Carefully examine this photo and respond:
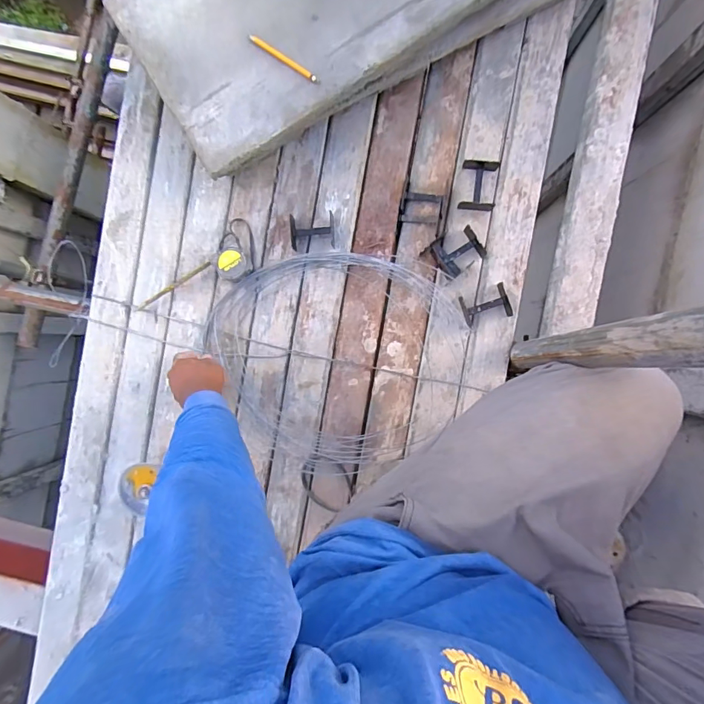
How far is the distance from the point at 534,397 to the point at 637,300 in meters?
0.769

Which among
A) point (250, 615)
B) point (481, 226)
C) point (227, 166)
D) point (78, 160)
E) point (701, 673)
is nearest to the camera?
point (250, 615)

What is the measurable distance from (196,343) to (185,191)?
29.3 centimetres

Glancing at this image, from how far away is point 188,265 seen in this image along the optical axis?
2.653ft

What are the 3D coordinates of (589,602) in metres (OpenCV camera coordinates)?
(0.242, 0.255, 0.428)

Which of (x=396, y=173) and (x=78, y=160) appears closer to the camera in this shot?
(x=396, y=173)

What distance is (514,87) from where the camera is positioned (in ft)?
2.535

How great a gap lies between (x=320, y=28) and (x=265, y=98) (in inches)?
5.57

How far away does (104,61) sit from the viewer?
1278mm

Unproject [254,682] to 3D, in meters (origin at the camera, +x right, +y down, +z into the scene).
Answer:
(-0.038, 0.128, 0.163)

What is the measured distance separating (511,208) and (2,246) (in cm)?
190.2

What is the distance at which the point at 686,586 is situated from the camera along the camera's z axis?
0.709m

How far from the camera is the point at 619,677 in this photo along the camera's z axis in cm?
40.4

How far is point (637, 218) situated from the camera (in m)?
1.105

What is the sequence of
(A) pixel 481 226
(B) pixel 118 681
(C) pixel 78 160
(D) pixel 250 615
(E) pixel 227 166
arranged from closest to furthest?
(B) pixel 118 681 < (D) pixel 250 615 < (E) pixel 227 166 < (A) pixel 481 226 < (C) pixel 78 160

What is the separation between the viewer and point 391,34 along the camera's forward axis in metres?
0.674

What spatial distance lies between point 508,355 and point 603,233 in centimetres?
27.8

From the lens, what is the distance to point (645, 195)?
1.093m

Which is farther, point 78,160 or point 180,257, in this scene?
point 78,160

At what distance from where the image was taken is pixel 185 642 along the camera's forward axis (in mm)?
168

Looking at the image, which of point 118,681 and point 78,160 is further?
point 78,160

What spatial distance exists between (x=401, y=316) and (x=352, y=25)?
48.0 cm

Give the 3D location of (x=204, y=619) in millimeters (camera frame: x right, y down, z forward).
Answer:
(-66, 119, 187)
